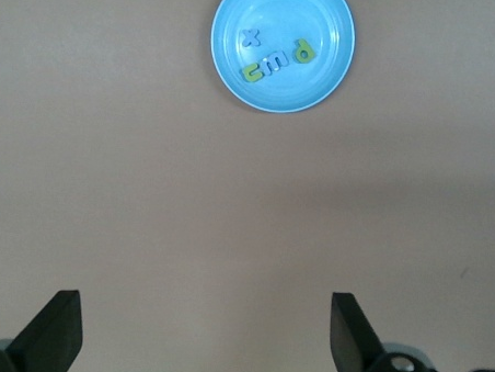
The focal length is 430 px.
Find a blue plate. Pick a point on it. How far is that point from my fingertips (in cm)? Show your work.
Where the fingertips would meet: pixel (205, 316), depth ≈ 16.4 cm
Blue plate: pixel (284, 31), depth ≈ 60.8 cm
Forward = object depth − fingertip depth = 60.8 − 16.4 = 44.4 cm
Right of the fingertips ≈ 8.5 cm
Down from the fingertips ≈ -24.1 cm
Total distance = √(forward² + right² + down²) = √(44.4² + 8.5² + (-24.1)²) = 51.2 cm
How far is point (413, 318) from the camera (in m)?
0.684
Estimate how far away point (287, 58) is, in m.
0.614
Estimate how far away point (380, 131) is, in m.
0.634
